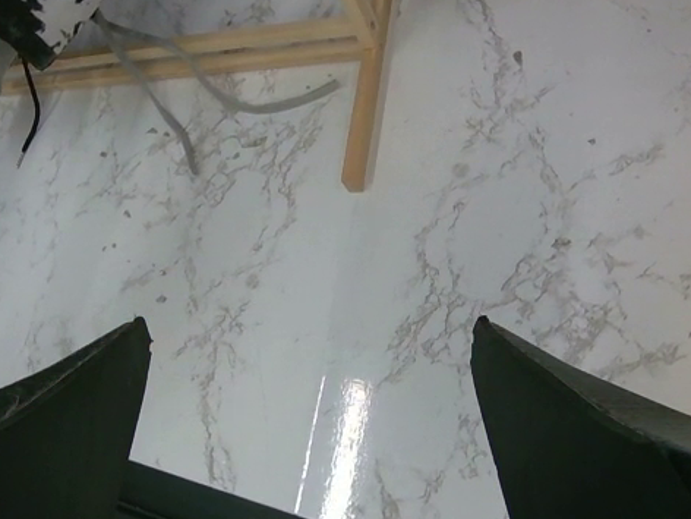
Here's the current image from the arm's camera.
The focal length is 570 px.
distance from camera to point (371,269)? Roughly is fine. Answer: roughly 460 millimeters
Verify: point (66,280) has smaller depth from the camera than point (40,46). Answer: no
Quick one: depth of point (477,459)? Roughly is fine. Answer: roughly 393 millimeters
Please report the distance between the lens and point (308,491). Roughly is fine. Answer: roughly 423 millimeters
